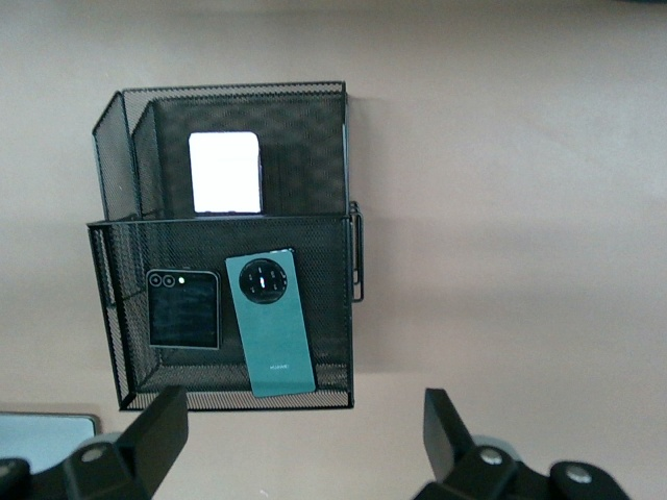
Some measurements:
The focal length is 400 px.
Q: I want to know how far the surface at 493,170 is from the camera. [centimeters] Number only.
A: 50.5
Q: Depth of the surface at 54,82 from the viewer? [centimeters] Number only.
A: 49.7
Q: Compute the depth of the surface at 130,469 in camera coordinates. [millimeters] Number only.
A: 110
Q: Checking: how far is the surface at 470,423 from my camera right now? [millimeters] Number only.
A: 575
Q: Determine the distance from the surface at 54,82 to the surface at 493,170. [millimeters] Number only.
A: 558
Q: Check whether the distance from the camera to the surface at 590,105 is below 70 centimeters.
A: Yes.
